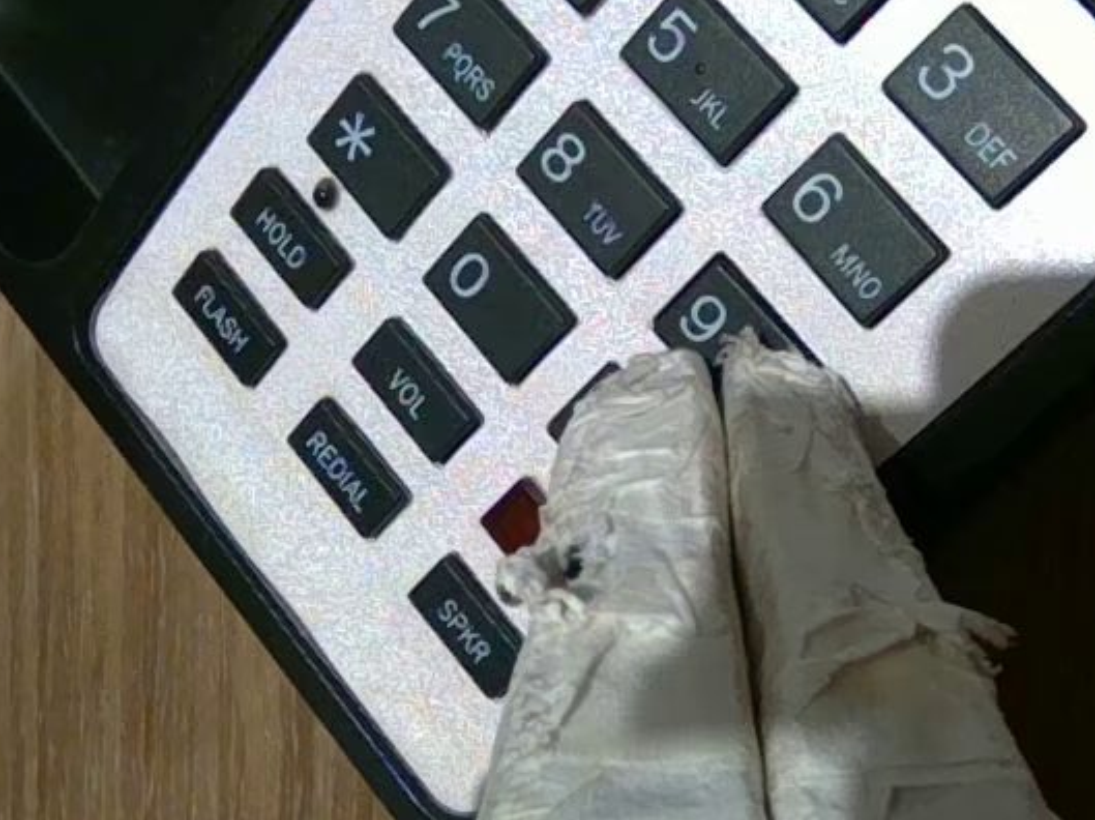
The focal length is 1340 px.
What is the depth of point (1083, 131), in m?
0.11
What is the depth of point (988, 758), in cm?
8.1
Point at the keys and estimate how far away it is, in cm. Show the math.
Pixel: (597, 185)
Opposite edges: (549, 135), (649, 246)
Apparent size = sqrt((649 - 549)^2 + (246 - 135)^2) = 149 px
True size: about 1.4 cm
Distance from the camera = focal length * true size / apparent size = 1340 * 1.4 / 149 = 12.6 cm
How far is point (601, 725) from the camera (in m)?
0.08
